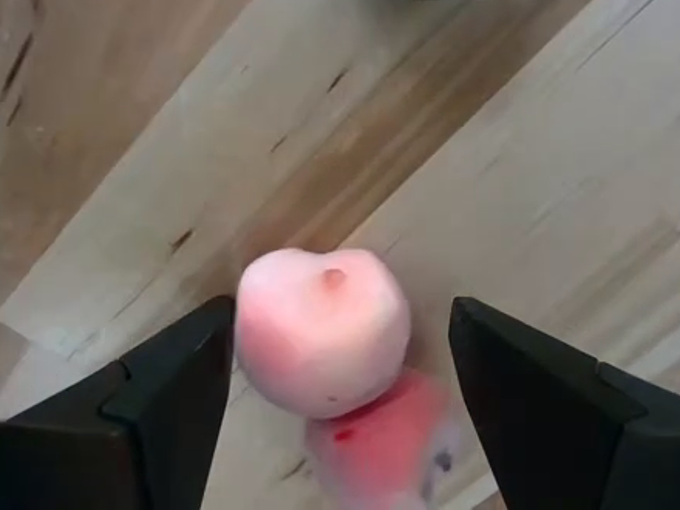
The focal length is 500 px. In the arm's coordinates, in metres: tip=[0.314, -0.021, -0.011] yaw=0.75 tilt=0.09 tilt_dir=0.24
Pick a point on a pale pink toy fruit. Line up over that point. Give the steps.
Pale pink toy fruit: at (322, 333)
Spot straight below the gripper: (352, 323)
Gap right in the image ~ -0.010 m
Gap up in the image ~ 0.013 m
Image right, in the arm's axes = (cos(yaw), sin(yaw)) = (cos(0.75), sin(0.75)) = (0.732, 0.682)
Image up, in the arm's axes = (-sin(yaw), cos(yaw)) = (-0.682, 0.732)
Move = gap right * image right + gap up * image up = -0.010 * (0.732, 0.682) + 0.013 * (-0.682, 0.732) = (-0.016, 0.003) m
Goal = tip + move = (0.314, -0.021) + (-0.016, 0.003) = (0.298, -0.018) m
Length of the move = sqrt((-0.016)**2 + 0.003**2) = 0.016 m
Already lined up (within 0.02 m)? 0.016 < 0.02, so yes
